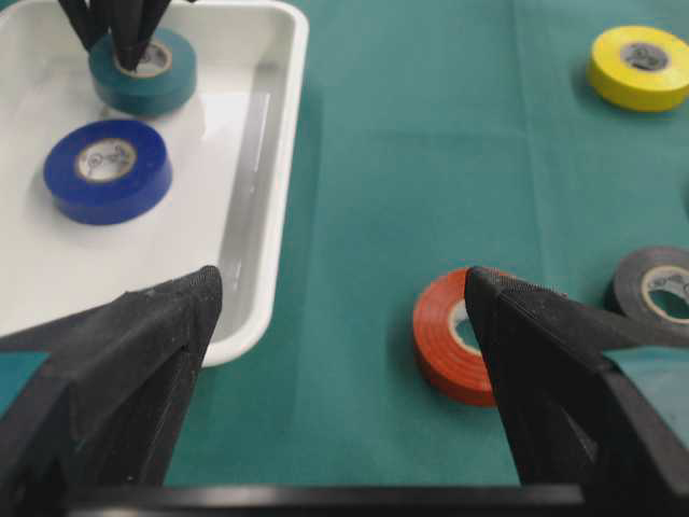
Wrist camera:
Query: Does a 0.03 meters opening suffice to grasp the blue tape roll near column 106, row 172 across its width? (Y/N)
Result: N
